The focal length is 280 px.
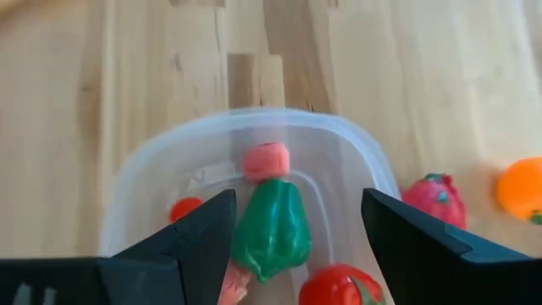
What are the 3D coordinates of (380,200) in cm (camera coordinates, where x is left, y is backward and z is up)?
(-3.5, -9.2, -1.5)

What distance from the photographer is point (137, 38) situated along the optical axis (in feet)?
0.680

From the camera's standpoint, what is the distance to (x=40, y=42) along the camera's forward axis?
0.632 feet

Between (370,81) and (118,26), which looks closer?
(118,26)

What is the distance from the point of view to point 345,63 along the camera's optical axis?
24.1 cm

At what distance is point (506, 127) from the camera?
263mm

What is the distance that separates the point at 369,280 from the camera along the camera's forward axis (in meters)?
0.164

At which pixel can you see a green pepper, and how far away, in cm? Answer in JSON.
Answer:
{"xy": [271, 224], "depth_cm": 15.5}

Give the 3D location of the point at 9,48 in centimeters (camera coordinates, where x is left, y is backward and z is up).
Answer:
(18.3, -18.8, 7.3)

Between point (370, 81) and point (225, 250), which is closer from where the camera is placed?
point (225, 250)

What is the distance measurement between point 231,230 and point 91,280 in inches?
2.53

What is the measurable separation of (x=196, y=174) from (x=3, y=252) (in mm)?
124

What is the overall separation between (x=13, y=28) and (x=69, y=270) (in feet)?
0.796

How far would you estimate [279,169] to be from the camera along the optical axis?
0.178 meters

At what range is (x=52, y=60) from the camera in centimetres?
19.2

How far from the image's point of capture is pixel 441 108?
0.829 feet

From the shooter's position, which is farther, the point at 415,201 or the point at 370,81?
the point at 370,81

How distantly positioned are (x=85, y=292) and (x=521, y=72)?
0.382 metres
